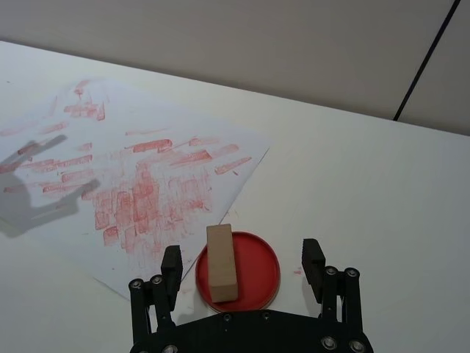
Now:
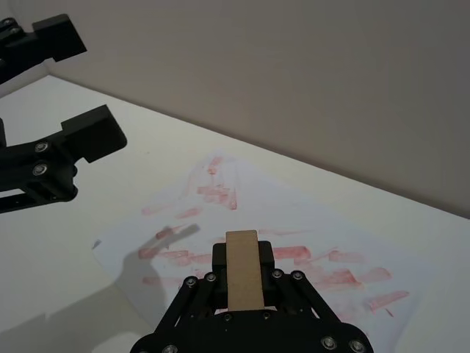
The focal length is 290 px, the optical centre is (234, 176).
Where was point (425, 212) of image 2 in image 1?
[269, 101]
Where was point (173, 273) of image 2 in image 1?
[38, 178]
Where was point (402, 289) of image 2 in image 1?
[246, 156]
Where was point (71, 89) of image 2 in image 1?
out of view
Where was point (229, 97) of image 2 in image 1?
[86, 15]
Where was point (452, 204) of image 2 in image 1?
[289, 92]
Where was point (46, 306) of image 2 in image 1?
out of view
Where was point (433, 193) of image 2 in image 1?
[275, 85]
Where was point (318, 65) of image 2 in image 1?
out of view
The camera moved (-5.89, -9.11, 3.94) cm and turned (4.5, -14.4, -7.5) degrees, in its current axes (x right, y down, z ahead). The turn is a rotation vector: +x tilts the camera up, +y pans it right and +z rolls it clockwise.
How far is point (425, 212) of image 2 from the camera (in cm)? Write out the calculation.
Match in image 1: (269, 101)
Lens distortion: small
With the camera's turn undone = (269, 101) rotated by (-4.5, 14.4, 7.5) degrees = (354, 131)
Shift in y = 131 - 212 = -81 px
Pixels from centre = 131 - 176 = -45 px
Depth = (focal length * move down - pixels from centre * move ahead) / shift = (290 * (-9.11) - (-45) * 3.94) / (-81) = (-2641.9 - (-177.3)) / (-81) = -2464.6 / (-81) = 30.4 cm
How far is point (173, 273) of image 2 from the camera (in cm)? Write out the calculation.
Match in image 1: (38, 178)
Lens distortion: small
With the camera's turn undone = (38, 178) rotated by (-4.5, 14.4, 7.5) degrees = (130, 181)
Shift in y = 181 - 273 = -92 px
Pixels from centre = 181 - 176 = 5 px
Depth = (focal length * move down - pixels from centre * move ahead) / shift = (290 * (-9.11) - 5 * 3.94) / (-92) = (-2641.9 - 19.7) / (-92) = -2661.6 / (-92) = 28.9 cm
